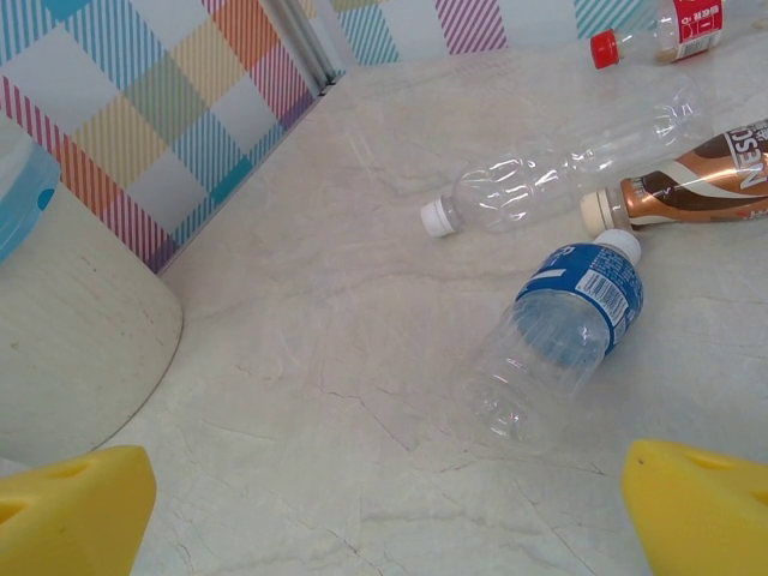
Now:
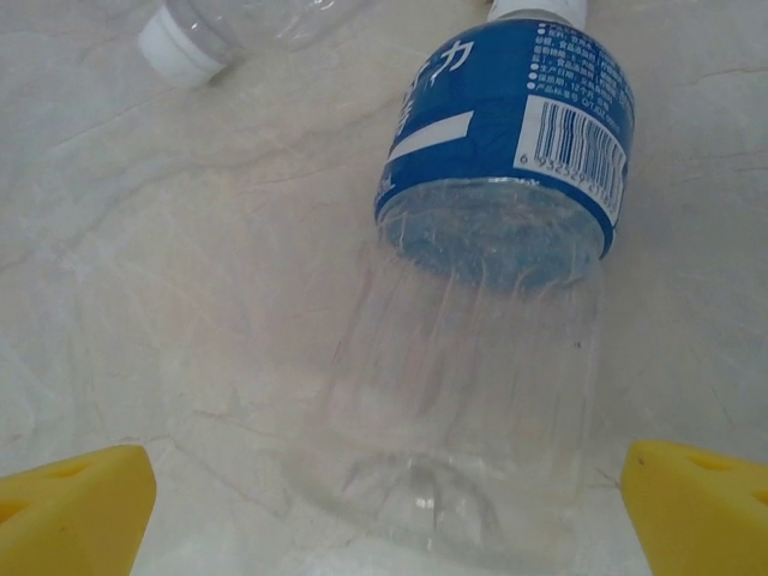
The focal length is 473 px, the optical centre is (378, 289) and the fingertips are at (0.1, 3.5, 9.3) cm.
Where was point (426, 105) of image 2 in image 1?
[549, 264]
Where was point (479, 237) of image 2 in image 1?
[554, 306]
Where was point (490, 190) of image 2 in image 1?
[564, 295]
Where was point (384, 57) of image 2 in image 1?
[538, 249]
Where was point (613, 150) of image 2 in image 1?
[621, 299]
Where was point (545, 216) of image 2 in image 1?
[581, 308]
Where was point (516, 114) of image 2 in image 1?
[582, 273]
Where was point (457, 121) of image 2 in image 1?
[559, 271]
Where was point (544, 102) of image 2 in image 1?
[594, 273]
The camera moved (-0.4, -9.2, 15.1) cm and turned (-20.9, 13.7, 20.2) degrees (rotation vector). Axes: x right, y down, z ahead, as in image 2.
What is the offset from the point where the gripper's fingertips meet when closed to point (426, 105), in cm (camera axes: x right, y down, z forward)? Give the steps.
Match in image 1: (549, 264)
Lens distortion: small
With the camera's turn undone = (549, 264) rotated by (20.9, -13.7, -20.2) degrees = (390, 45)
Parallax in y = 45 - 105 = -60 px
Pixels from centre = 45 - 289 = -244 px
Depth = (focal length * move down - pixels from centre * move ahead) / parallax = (473 * (-9.2) - (-244) * 15.1) / (-60) = (-4351.6 - (-3684.4)) / (-60) = -667.2 / (-60) = 11.1 cm
Right of the camera = (x - centre x) * depth / focal length = (426 - 378) * 11.1 / 473 = 1.1 cm
Down from the camera = (y - centre y) * depth / focal length = (105 - 289) * 11.1 / 473 = -4.3 cm
Offset = (right, down, depth) - fingertips = (1.1, -4.3, 11.1) - (0.1, 3.5, 9.3) = (1.0, -7.8, 1.8) cm
Is that point where the fingertips would close? no
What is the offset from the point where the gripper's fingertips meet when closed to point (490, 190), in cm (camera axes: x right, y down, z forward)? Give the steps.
Match in image 1: (564, 295)
Lens distortion: small
With the camera's turn undone = (564, 295) rotated by (20.9, -13.7, -20.2) degrees = (413, 75)
Parallax in y = 75 - 190 = -115 px
Pixels from centre = 75 - 289 = -214 px
Depth = (focal length * move down - pixels from centre * move ahead) / parallax = (473 * (-9.2) - (-214) * 15.1) / (-115) = (-4351.6 - (-3231.4)) / (-115) = -1120.2 / (-115) = 9.7 cm
Right of the camera = (x - centre x) * depth / focal length = (490 - 378) * 9.7 / 473 = 2.3 cm
Down from the camera = (y - centre y) * depth / focal length = (190 - 289) * 9.7 / 473 = -2.0 cm
Offset = (right, down, depth) - fingertips = (2.3, -2.0, 9.7) - (0.1, 3.5, 9.3) = (2.2, -5.5, 0.4) cm
Is that point where the fingertips would close? no
